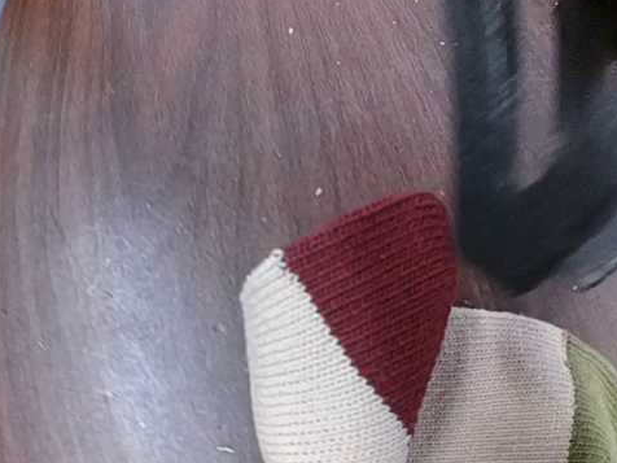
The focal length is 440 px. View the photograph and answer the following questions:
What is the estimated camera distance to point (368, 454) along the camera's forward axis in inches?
2.69

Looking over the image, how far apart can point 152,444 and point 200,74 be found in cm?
11.8

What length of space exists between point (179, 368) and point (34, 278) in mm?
54

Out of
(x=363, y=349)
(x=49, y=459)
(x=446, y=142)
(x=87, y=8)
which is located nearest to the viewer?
(x=363, y=349)

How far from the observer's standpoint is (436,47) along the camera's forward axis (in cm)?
15.3

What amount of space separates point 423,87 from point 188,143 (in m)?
0.081

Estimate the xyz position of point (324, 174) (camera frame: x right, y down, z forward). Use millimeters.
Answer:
(5, -17, 130)

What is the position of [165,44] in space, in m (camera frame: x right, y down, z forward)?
(-0.054, -0.070, 0.150)

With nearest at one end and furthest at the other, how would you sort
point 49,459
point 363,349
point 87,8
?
point 363,349, point 49,459, point 87,8

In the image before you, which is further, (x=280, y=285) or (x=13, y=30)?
(x=13, y=30)

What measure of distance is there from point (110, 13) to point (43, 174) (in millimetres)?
78

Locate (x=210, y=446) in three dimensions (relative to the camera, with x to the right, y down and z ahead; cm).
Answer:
(-2.5, 5.4, 10.0)

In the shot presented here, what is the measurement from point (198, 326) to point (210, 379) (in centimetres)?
1.4

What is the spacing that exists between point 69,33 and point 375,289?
16.6cm

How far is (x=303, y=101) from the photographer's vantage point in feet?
0.459

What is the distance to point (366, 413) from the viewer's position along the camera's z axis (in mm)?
70

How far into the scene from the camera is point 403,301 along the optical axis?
7.6 centimetres

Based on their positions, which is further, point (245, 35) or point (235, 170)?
point (245, 35)

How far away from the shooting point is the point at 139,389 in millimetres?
105

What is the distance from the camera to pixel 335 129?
5.37 inches

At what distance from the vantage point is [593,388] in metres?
0.104

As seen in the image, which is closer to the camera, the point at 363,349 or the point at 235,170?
the point at 363,349

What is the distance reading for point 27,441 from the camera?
0.318 feet
